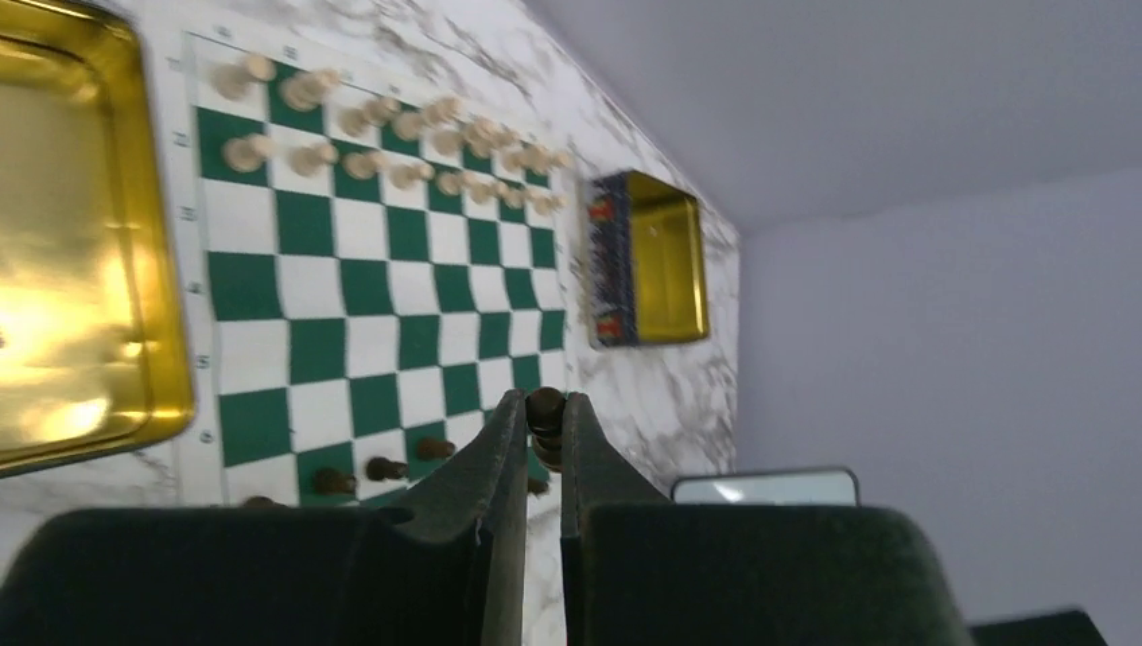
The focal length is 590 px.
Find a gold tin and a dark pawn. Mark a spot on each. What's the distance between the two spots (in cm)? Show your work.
Gold tin: pixel (97, 396), depth: about 24.9 cm
Dark pawn: pixel (334, 483), depth: about 33.0 cm
Gap in the image plane: about 9.1 cm
Depth gap = 33.0 - 24.9 = 8.1 cm
Distance = sqrt(gap in the image plane^2 + depth gap^2) = sqrt(9.1^2 + 8.1^2) = 12.2 cm
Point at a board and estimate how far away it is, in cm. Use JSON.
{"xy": [379, 290], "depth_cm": 37.4}
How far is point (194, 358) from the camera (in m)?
0.28
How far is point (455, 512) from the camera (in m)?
0.07
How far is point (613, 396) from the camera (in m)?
0.60
